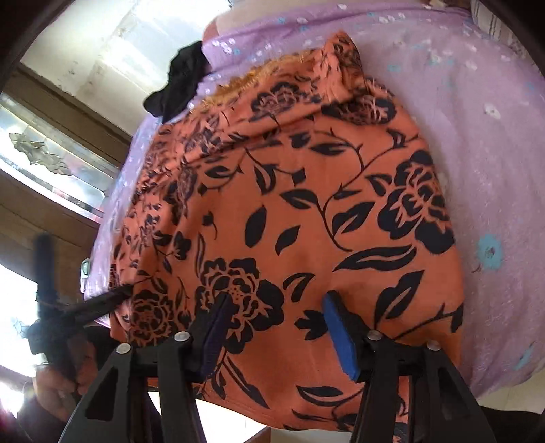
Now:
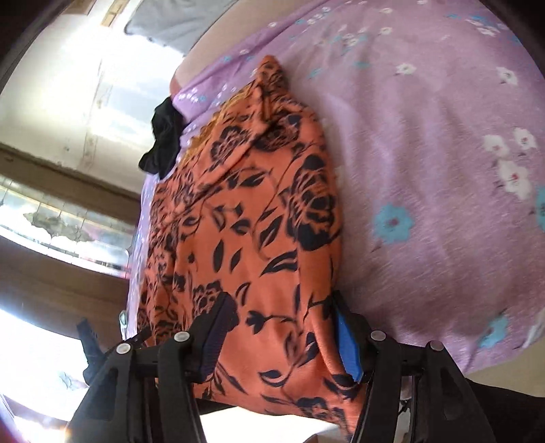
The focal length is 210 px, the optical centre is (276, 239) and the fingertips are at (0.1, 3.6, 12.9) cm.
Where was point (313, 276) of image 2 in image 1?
[445, 285]
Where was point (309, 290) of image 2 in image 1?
[437, 299]
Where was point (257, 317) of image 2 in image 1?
[317, 321]
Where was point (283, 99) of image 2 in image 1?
[367, 78]
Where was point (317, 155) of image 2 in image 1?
[428, 152]
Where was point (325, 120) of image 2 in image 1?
[415, 118]
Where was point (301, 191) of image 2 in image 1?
[416, 185]
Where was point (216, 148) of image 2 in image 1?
[261, 100]
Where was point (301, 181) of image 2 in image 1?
[414, 173]
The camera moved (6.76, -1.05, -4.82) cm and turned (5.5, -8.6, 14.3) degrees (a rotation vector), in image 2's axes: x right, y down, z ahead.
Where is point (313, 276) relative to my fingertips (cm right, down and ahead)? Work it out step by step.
Same point in image 1: (445, 285)
Lens distortion: too large to triangulate
Depth ≈ 11.2 cm
Right of the camera = (x − centre x) × depth / focal length = (313 − 276) × 11.2 / 210 = 2.0 cm
Down from the camera = (y − centre y) × depth / focal length = (276 − 239) × 11.2 / 210 = 2.0 cm
From the fingertips = (right, down, depth) − fingertips = (2.0, 2.0, 11.2) − (0.1, 3.6, 12.9) = (1.9, -1.6, -1.7) cm
Would closing now pinch that exact spot? no
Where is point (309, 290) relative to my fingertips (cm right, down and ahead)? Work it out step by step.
Same point in image 1: (437, 299)
Lens distortion: too large to triangulate
Depth ≈ 11.1 cm
Right of the camera = (x − centre x) × depth / focal length = (309 − 276) × 11.1 / 210 = 1.7 cm
Down from the camera = (y − centre y) × depth / focal length = (290 − 239) × 11.1 / 210 = 2.7 cm
From the fingertips = (right, down, depth) − fingertips = (1.7, 2.7, 11.1) − (0.1, 3.6, 12.9) = (1.6, -0.9, -1.8) cm
Would closing now pinch that exact spot? maybe
